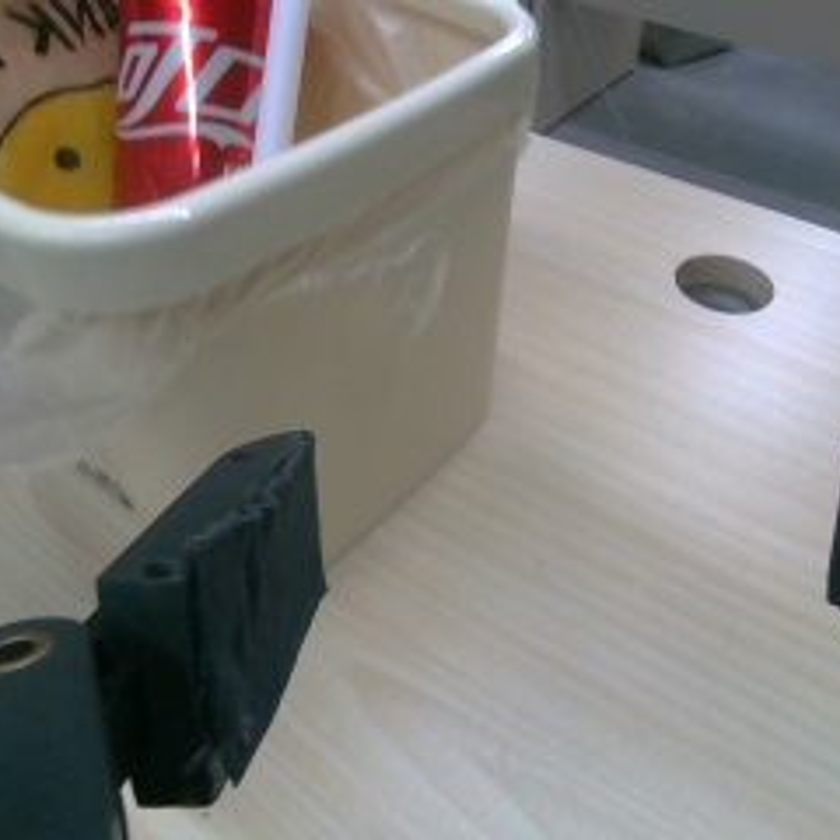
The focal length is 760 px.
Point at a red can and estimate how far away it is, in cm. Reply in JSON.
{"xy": [190, 71], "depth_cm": 23.4}
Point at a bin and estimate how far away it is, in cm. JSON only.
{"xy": [267, 306], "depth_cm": 16.9}
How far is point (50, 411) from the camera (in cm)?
17.1
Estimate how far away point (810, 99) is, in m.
2.07
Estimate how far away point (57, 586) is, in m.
0.25
